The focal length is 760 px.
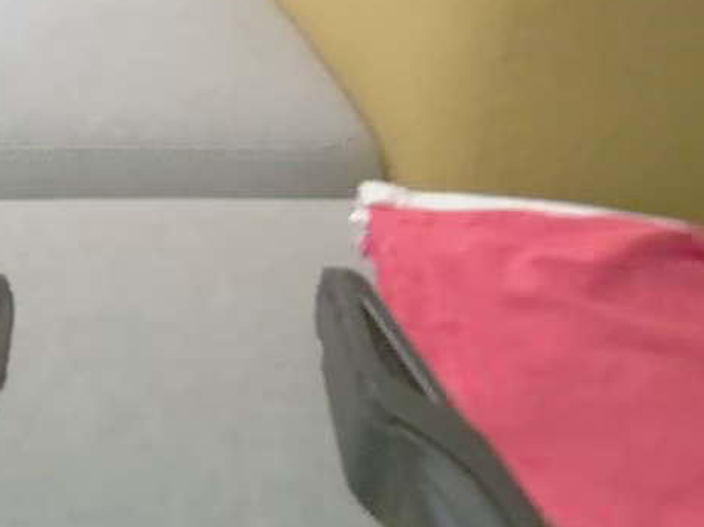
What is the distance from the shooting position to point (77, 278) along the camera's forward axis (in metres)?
0.337

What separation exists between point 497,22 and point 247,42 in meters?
0.337

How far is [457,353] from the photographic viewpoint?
0.833ft

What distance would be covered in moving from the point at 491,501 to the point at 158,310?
26.6 centimetres

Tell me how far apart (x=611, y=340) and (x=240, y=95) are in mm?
493

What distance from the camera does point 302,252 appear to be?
393mm

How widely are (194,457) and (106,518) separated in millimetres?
38

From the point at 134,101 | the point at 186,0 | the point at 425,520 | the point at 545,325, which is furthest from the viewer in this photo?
the point at 186,0

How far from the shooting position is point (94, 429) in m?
0.256

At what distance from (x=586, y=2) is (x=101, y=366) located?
0.440 meters

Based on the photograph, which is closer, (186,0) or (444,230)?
(444,230)

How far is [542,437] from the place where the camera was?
241mm

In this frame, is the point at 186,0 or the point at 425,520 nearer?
the point at 425,520

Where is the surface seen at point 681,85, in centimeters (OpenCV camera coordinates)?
(23.2, -13.0, 61.5)

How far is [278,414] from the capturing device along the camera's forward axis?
0.928 feet

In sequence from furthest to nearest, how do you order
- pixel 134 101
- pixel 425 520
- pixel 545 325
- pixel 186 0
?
pixel 186 0, pixel 134 101, pixel 545 325, pixel 425 520

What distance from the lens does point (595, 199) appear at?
648 mm

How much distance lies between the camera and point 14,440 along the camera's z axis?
0.801 ft

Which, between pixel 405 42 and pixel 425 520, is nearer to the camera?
pixel 425 520

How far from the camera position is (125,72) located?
0.684 meters

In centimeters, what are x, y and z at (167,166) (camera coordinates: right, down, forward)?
(-15.0, -8.1, 61.2)

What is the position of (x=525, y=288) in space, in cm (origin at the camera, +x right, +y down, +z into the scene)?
(5.5, 0.8, 27.4)

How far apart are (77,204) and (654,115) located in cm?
43.4
